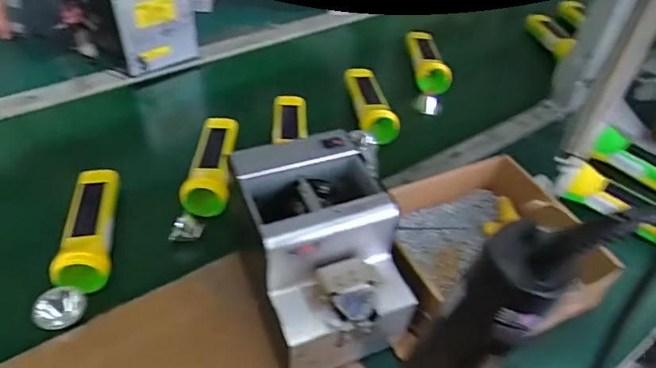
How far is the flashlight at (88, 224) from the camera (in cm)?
56.4
